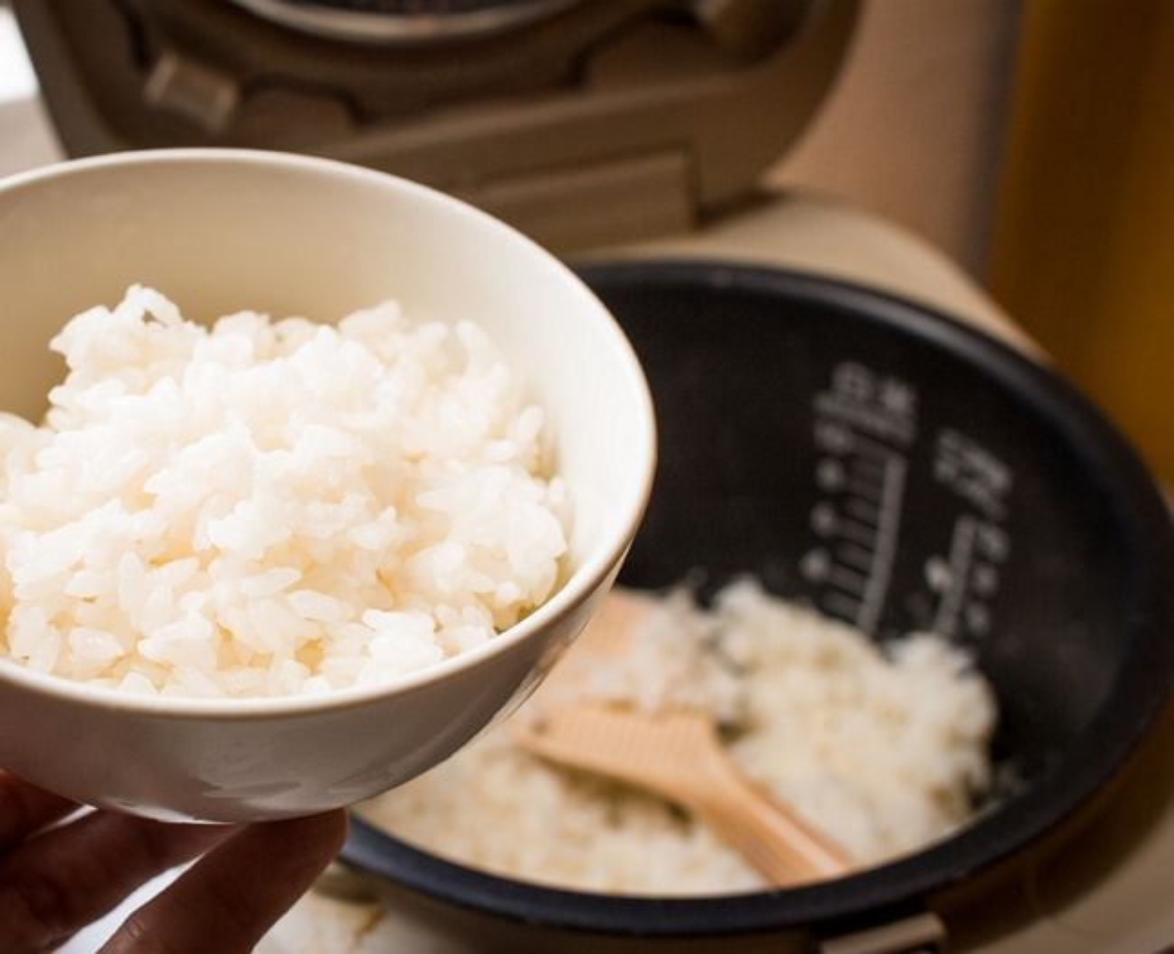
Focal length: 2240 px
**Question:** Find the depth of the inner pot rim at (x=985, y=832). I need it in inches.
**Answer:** 20 in.

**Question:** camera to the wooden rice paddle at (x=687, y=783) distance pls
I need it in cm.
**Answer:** 63 cm.

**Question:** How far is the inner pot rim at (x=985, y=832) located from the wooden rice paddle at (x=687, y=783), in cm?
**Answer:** 13 cm.

